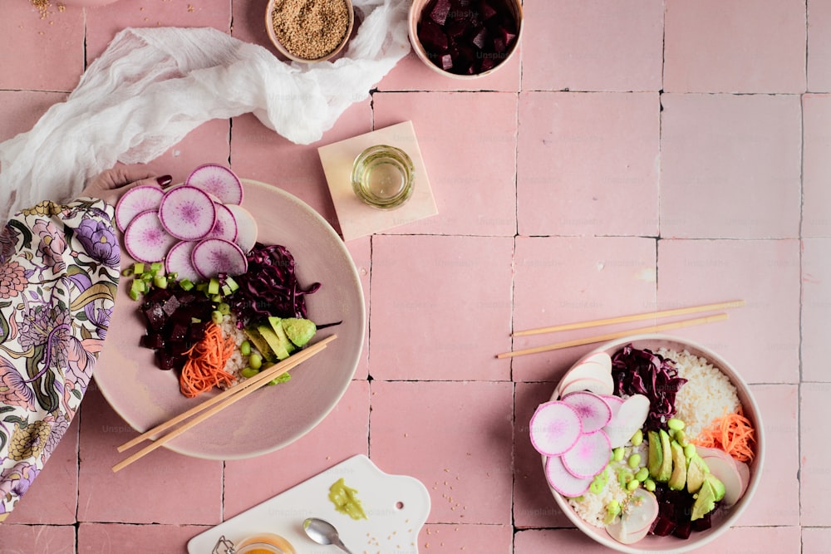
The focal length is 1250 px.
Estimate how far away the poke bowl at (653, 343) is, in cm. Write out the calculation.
Edge pixels: (656, 334), (656, 553)
Real size ~ 20.3 cm
Apparent size = 553 - 334 = 219 px
Depth = focal length * real size / apparent size = 1250 * 20.3 / 219 = 115.9 cm
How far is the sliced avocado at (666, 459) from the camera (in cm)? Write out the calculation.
Edge pixels: (664, 430), (662, 481)
Real size ~ 4.7 cm
Apparent size = sqrt((664 - 662)**2 + (481 - 430)**2) = 51 px
Depth = focal length * real size / apparent size = 1250 * 4.7 / 51 = 115.2 cm
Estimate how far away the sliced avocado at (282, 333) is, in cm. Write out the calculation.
Edge pixels: (271, 316), (290, 353)
Real size ~ 3.8 cm
Apparent size = sqrt((290 - 271)**2 + (353 - 316)**2) = 42 px
Depth = focal length * real size / apparent size = 1250 * 3.8 / 42 = 113.1 cm
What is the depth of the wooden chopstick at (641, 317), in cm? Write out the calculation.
Edge pixels: (510, 335), (744, 303)
Real size ~ 22.4 cm
Apparent size = sqrt((744 - 510)**2 + (335 - 303)**2) = 236 px
Depth = focal length * real size / apparent size = 1250 * 22.4 / 236 = 118.6 cm
